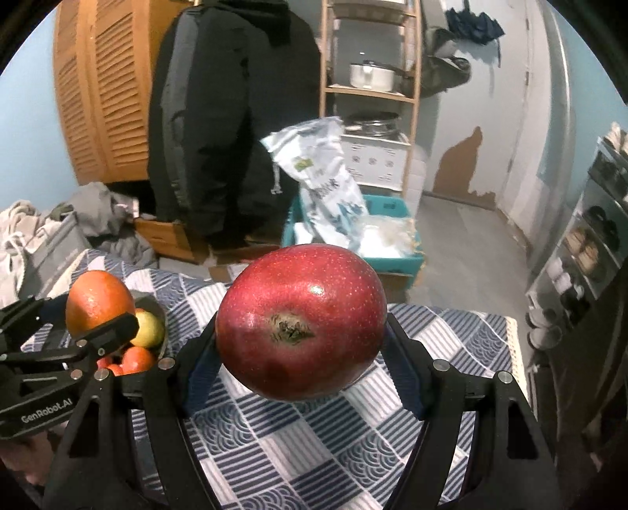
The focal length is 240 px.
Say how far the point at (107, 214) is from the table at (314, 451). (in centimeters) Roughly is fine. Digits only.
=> 102
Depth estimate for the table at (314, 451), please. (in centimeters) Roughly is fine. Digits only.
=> 25
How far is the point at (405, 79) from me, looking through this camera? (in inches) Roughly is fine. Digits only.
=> 25
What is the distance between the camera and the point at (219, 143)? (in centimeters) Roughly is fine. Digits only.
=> 53
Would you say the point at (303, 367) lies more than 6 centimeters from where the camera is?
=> Yes
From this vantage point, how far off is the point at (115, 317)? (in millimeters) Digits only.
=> 117
